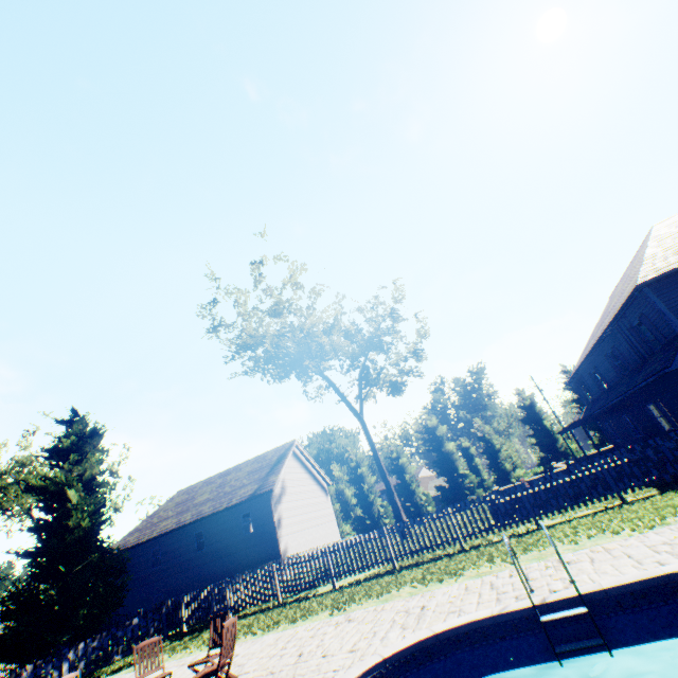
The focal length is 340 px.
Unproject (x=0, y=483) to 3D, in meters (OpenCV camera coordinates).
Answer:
(-30.11, 12.86, 30.16)

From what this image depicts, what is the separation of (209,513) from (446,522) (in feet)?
76.5

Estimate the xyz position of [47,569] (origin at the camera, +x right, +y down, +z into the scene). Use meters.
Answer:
(-13.71, 10.82, 15.92)

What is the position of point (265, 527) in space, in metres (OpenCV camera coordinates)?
(-5.71, 14.59, 26.30)

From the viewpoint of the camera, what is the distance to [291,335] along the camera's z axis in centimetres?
2808

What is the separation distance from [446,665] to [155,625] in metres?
17.2

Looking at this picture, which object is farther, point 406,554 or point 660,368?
point 660,368

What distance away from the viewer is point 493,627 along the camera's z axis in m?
5.42

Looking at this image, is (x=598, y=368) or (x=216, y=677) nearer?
(x=216, y=677)

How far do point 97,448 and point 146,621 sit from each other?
9.47 meters

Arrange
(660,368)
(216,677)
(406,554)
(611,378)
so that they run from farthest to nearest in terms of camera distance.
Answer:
(611,378)
(660,368)
(406,554)
(216,677)

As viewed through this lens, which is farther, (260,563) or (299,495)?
(299,495)

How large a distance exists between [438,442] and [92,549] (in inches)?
1339

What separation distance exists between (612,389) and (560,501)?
50.0 feet

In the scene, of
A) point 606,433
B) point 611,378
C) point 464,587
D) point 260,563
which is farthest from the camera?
point 606,433

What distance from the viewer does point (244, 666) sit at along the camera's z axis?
730cm

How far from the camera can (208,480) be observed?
116 feet

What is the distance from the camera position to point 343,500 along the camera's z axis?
63.5 metres

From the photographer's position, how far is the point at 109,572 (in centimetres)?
1755

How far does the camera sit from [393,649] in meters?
5.38

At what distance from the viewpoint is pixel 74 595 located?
51.5 feet

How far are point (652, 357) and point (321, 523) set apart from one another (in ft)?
91.6

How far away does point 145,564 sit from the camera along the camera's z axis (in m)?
29.9
